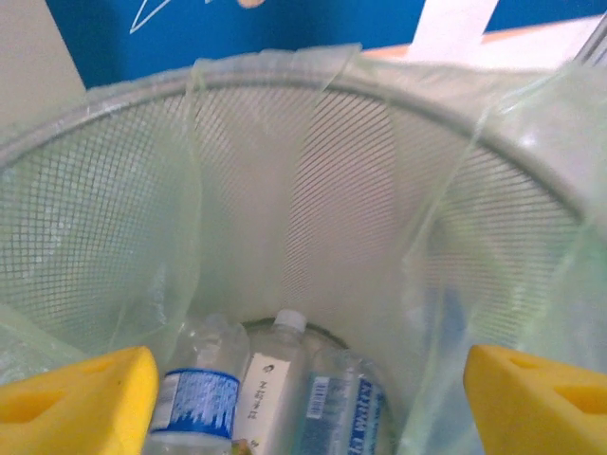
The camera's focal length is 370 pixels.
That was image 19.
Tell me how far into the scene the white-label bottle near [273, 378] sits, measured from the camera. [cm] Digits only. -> 31.4
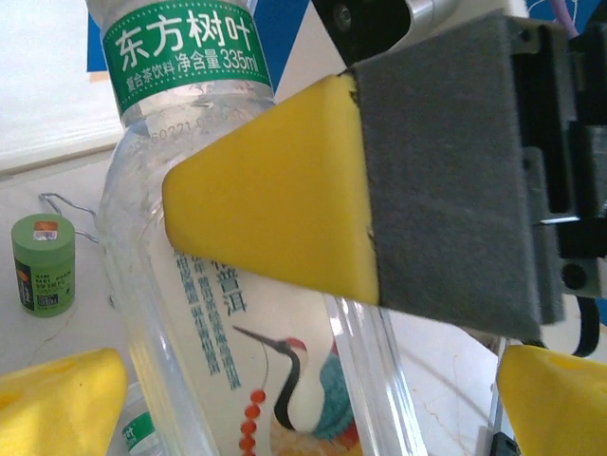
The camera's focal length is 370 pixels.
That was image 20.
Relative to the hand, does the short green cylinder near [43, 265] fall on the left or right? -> left
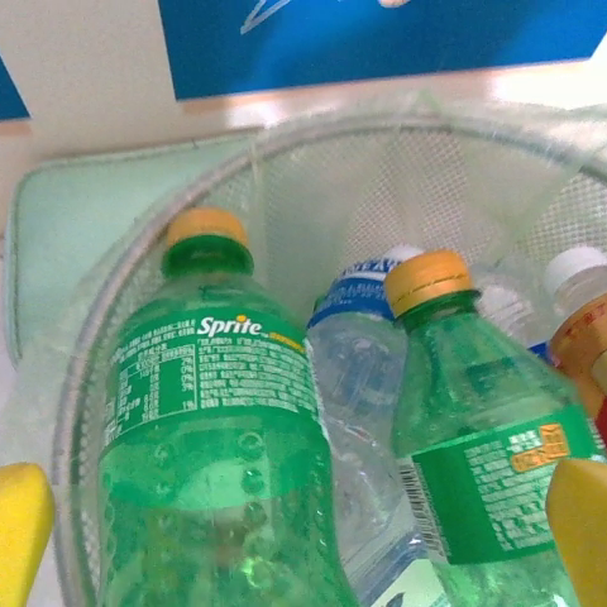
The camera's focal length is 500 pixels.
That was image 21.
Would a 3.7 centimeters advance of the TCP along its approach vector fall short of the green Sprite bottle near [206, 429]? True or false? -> False.
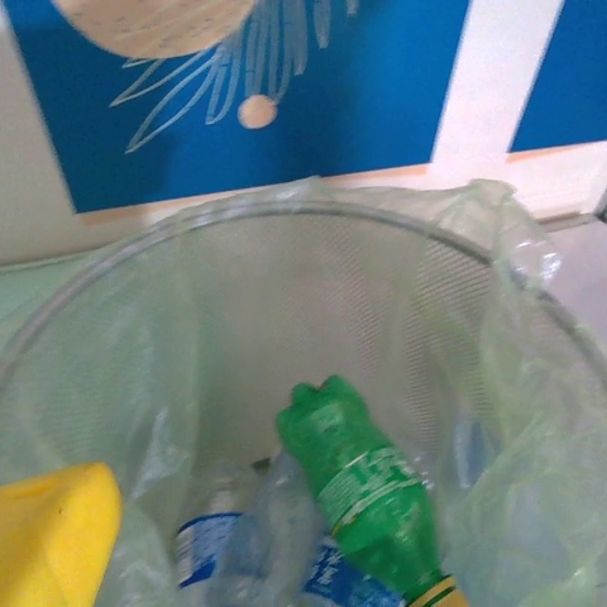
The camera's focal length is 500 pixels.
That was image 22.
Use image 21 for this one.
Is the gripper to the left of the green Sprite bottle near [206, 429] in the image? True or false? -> False.
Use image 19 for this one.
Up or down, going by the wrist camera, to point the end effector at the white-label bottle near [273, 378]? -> down
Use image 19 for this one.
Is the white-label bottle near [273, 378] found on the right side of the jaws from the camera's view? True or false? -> False.
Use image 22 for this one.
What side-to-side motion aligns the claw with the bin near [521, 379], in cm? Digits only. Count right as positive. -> 7.2
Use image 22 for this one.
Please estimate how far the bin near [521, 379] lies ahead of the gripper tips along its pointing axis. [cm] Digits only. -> 11.8
